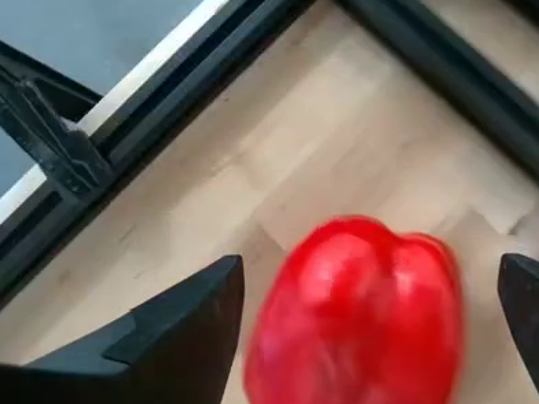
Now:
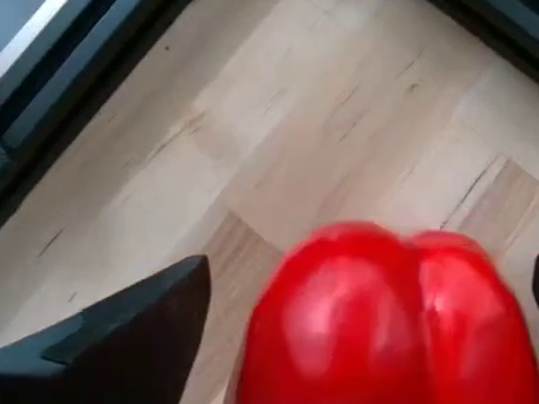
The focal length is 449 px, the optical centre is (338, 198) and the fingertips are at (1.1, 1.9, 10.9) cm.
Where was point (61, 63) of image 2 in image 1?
[156, 106]
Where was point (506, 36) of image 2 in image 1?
[477, 116]
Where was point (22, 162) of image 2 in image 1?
[117, 176]
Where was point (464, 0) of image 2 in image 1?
[446, 86]
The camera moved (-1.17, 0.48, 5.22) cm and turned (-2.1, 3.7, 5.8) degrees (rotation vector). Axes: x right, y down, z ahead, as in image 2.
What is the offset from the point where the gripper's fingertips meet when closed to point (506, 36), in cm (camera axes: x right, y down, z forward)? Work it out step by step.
In image 1: (477, 116)
Lens distortion: small
With the camera's turn undone = (477, 116) rotated by (2.1, -3.7, -5.8) degrees = (437, 88)
Shift in x = 437 - 506 = -69 px
Pixels from centre = 437 - 338 = 99 px
Depth = (focal length * move right - pixels from centre * move ahead) / shift = (449 * (-1.17) - 99 * 5.22) / (-69) = (-525.33 - 516.78) / (-69) = -1042.11 / (-69) = 15.1 cm
Right of the camera = (x - centre x) * depth / focal length = (506 - 338) * 15.1 / 449 = 5.6 cm
Down from the camera = (y - centre y) * depth / focal length = (36 - 198) * 15.1 / 449 = -5.4 cm
Offset = (right, down, depth) - fingertips = (5.6, -5.4, 15.1) - (1.1, 1.9, 10.9) = (4.5, -7.3, 4.2) cm
Between the fingers? no
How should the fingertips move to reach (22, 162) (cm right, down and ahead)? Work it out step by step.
In image 1: (117, 176)
Lens distortion: small
With the camera's turn undone = (117, 176) rotated by (2.1, -3.7, -5.8) degrees = (77, 183)
Shift in x = 77 - 22 = 55 px
Pixels from centre = 77 - 338 = -261 px
Depth = (focal length * move right - pixels from centre * move ahead) / shift = (449 * (-1.17) - (-261) * 5.22) / 55 = (-525.33 - (-1362.42)) / 55 = 837.09 / 55 = 15.2 cm
Right of the camera = (x - centre x) * depth / focal length = (22 - 338) * 15.2 / 449 = -10.7 cm
Down from the camera = (y - centre y) * depth / focal length = (162 - 198) * 15.2 / 449 = -1.2 cm
Offset = (right, down, depth) - fingertips = (-10.7, -1.2, 15.2) - (1.1, 1.9, 10.9) = (-11.8, -3.1, 4.3) cm
Between the fingers? no
